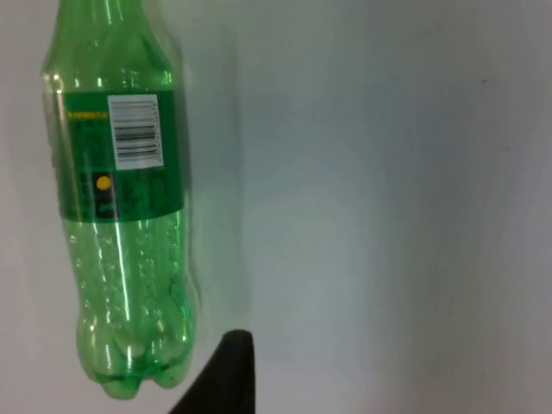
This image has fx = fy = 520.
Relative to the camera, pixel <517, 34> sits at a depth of 26.1 centimetres.
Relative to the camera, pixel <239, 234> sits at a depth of 30.5 centimetres.
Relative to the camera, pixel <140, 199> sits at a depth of 25.0 centimetres.
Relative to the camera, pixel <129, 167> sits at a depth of 24.5 centimetres.
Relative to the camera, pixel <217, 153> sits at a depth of 29.5 centimetres.
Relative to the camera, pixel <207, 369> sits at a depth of 9.5 centimetres.
